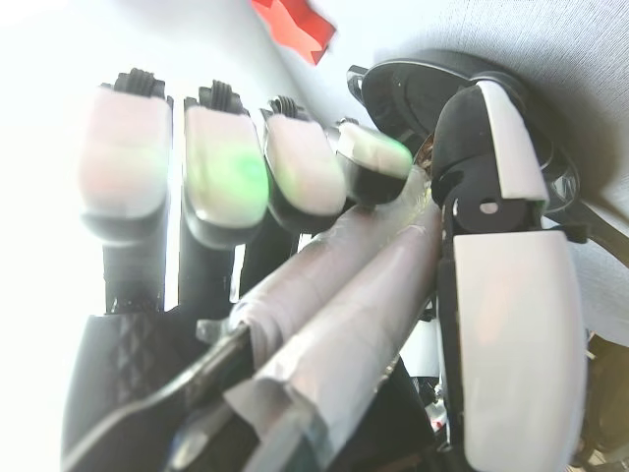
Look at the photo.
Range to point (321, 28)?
That's 21.6 cm.

